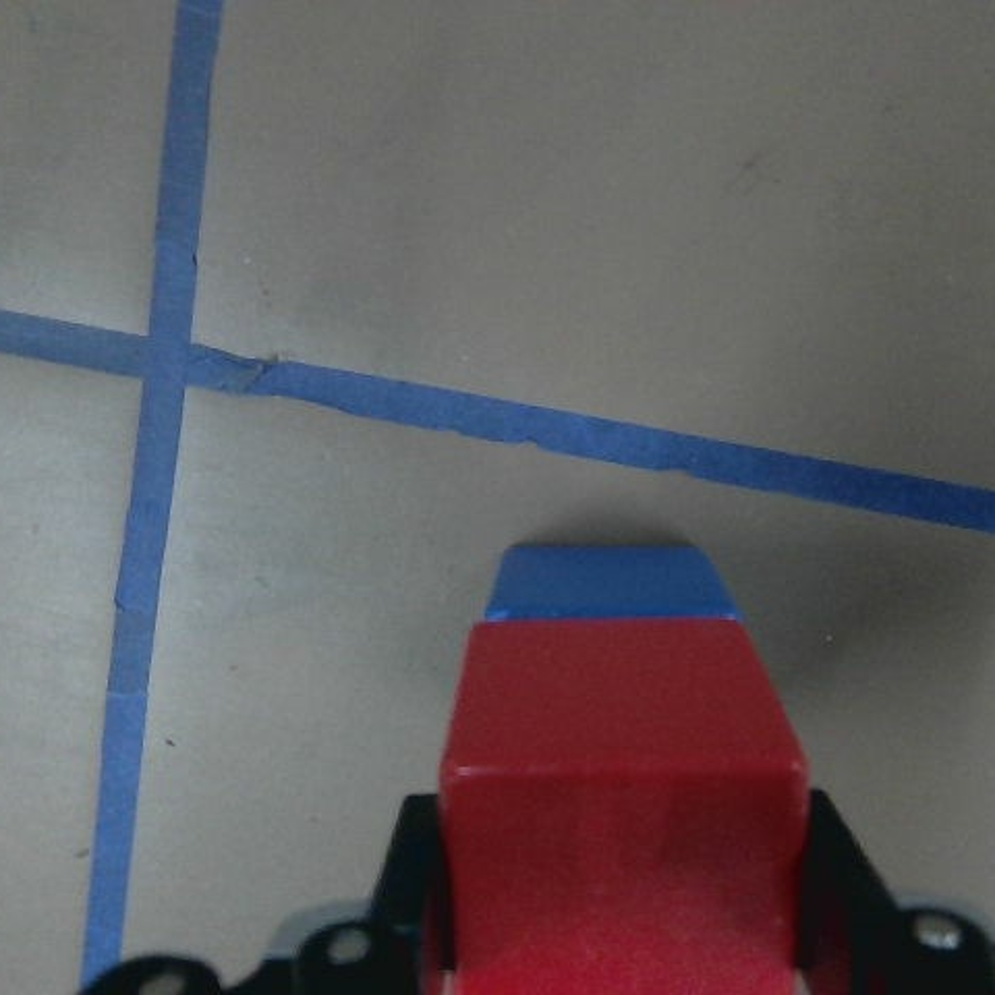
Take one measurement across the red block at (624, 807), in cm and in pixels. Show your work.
Actual size ≈ 5.0 cm
Edges: (442, 807), (805, 807)
Apparent size = 805 − 442 = 363 px
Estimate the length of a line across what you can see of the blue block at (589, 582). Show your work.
Actual size ≈ 4.7 cm
Edges: (496, 583), (720, 581)
Apparent size = √((720 − 496)² + (583 − 581)²) = 224 px
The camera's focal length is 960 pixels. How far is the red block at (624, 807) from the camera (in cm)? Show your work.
Distance from the camera = focal length × actual size ÷ apparent size = 960 × 5.0 ÷ 363 = 13.2 cm
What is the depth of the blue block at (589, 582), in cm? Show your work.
Distance from the camera = focal length × actual size ÷ apparent size = 960 × 4.7 ÷ 224 = 20.1 cm
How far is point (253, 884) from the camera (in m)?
0.249
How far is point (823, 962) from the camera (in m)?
0.132
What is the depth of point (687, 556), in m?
0.219
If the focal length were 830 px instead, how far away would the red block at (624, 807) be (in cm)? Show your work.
Distance from the camera = focal length × actual size ÷ apparent size = 830 × 5.0 ÷ 363 = 11.4 cm
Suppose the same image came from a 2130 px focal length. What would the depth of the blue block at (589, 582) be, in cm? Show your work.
Distance from the camera = focal length × actual size ÷ apparent size = 2130 × 4.7 ÷ 224 = 44.7 cm
